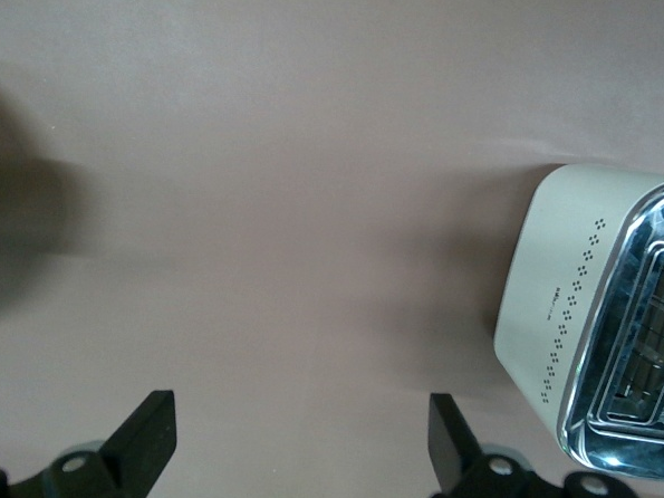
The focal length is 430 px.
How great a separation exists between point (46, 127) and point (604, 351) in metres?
0.572

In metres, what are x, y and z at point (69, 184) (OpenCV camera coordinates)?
(-0.290, -0.071, 0.475)

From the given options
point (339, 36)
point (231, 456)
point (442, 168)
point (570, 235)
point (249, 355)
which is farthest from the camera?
point (231, 456)

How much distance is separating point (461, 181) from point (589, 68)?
0.563ft

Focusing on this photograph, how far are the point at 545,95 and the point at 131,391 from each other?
59.1cm

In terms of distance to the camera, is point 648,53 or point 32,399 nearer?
point 648,53

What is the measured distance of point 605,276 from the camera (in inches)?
12.57

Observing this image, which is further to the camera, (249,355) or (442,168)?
(249,355)

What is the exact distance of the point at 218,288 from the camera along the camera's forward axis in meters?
0.504

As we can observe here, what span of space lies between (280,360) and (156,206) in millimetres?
231

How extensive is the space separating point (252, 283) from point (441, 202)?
0.233m

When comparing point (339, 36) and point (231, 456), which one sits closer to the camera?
point (339, 36)

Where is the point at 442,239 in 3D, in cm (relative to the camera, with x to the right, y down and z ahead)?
(12.5, -1.1, 48.7)

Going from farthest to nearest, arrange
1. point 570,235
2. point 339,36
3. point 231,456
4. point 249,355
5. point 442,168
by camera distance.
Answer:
1. point 231,456
2. point 249,355
3. point 442,168
4. point 339,36
5. point 570,235

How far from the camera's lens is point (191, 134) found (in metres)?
0.460

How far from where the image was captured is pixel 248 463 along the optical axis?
56.5 centimetres

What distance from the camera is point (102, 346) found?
524mm

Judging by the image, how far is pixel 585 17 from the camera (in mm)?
428

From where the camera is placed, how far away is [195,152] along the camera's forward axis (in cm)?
46.5

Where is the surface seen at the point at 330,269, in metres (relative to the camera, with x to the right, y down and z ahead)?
(-0.001, 0.024, 0.497)

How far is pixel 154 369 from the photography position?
532 millimetres

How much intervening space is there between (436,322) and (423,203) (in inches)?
5.63

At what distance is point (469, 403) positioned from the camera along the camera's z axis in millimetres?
540
